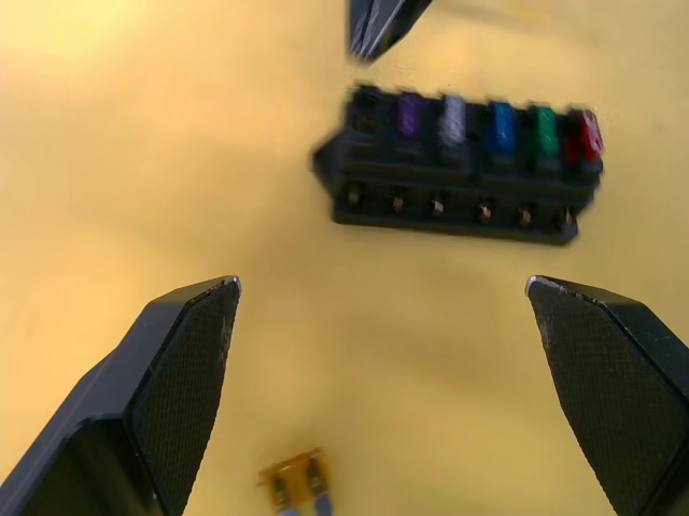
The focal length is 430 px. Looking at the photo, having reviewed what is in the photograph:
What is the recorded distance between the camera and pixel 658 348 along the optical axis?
6.5cm

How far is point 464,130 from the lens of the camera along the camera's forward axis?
14.7 cm

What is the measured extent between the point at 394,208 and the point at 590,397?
3.74 inches

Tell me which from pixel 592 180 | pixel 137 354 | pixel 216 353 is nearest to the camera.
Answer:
pixel 137 354

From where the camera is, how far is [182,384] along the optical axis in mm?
70

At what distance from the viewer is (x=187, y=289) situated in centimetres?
8.6

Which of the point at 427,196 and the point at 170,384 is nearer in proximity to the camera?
the point at 170,384

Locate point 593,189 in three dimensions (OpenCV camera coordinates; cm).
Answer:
(8.5, -2.2, 14.4)

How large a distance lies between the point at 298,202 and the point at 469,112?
71 millimetres

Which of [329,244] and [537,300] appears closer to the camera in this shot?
[537,300]

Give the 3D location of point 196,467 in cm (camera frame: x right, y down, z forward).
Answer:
(-2.6, 3.8, 7.5)

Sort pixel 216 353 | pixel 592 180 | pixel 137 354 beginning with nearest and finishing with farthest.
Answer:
pixel 137 354, pixel 216 353, pixel 592 180

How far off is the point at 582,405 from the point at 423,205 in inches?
3.63

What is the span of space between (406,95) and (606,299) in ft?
0.34

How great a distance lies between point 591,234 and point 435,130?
0.07m

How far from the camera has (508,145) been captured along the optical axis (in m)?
0.14

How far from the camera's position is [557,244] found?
0.16 meters

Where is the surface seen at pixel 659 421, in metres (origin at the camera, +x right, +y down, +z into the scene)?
(0.045, 0.024, 0.061)

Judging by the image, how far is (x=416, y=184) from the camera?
0.490 ft

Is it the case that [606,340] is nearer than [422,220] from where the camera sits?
Yes

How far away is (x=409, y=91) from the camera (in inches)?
6.04

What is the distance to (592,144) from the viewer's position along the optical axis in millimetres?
141
